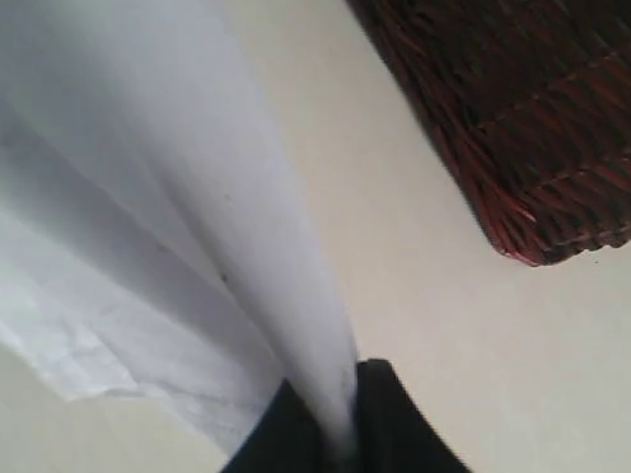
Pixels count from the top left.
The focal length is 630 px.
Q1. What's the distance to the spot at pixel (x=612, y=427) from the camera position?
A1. 41.5 centimetres

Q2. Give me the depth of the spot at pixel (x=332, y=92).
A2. 39.7 centimetres

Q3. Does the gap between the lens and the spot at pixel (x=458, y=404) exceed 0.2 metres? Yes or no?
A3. yes

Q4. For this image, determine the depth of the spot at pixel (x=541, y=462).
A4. 39.1 centimetres

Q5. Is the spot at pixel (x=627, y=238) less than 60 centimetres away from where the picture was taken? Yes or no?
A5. yes

